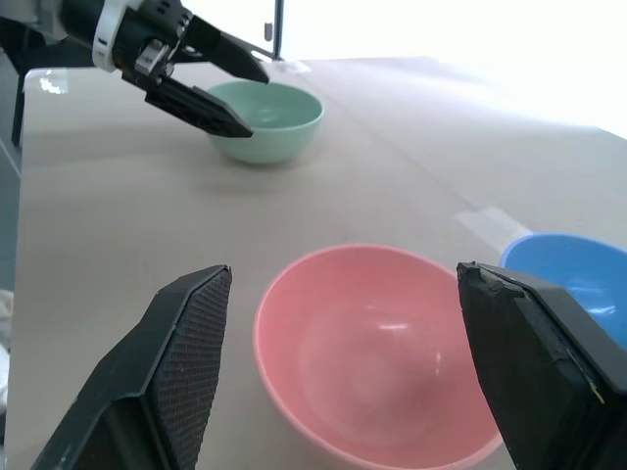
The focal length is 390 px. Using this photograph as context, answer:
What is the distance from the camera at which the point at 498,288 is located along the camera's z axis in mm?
81

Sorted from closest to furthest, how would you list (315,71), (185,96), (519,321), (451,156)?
1. (519,321)
2. (185,96)
3. (451,156)
4. (315,71)

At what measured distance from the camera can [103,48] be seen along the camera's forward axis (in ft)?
0.886

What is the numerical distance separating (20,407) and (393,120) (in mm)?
510

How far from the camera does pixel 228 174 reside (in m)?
0.390

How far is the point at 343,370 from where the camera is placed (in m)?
0.234

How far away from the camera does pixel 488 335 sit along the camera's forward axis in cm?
8.3

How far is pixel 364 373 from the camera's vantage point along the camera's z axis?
0.235 m

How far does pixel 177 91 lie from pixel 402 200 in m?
0.232

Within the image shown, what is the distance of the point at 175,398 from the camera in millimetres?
65

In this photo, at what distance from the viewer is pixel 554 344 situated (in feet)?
0.209

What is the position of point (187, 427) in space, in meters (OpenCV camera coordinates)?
(-0.022, 0.035, 0.069)

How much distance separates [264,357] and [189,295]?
12.3 cm

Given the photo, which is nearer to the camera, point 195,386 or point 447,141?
point 195,386

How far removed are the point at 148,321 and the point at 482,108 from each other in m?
0.682

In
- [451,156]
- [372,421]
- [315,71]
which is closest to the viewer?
[372,421]

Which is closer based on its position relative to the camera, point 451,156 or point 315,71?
point 451,156

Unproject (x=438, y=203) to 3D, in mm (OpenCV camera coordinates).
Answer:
(134, -33, 398)

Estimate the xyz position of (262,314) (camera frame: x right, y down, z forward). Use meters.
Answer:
(-0.024, 0.042, 0.203)

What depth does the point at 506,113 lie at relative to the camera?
0.628 metres

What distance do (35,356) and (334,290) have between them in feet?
0.615

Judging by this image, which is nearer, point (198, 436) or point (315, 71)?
point (198, 436)

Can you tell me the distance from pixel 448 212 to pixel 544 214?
0.362 feet
